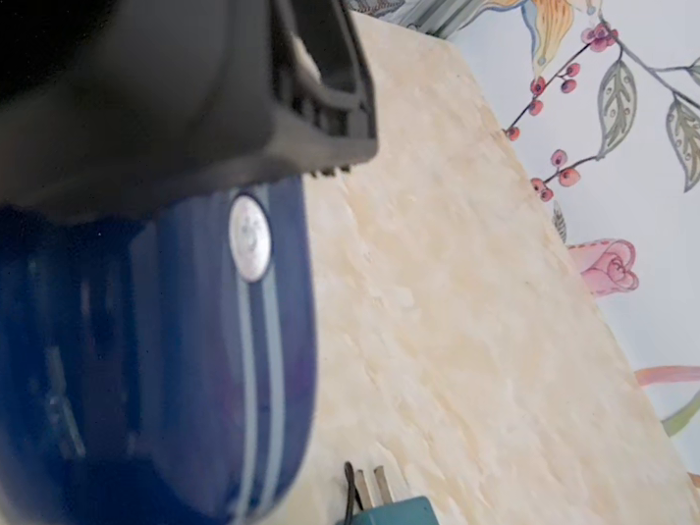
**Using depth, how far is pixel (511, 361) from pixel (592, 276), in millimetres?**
183 millimeters

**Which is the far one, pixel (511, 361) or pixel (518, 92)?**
pixel (518, 92)

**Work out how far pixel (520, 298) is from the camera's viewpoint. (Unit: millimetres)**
521 millimeters

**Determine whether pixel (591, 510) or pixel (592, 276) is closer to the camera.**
pixel (591, 510)

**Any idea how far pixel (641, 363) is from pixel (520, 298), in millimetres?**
138 millimeters

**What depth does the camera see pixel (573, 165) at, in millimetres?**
627 millimeters

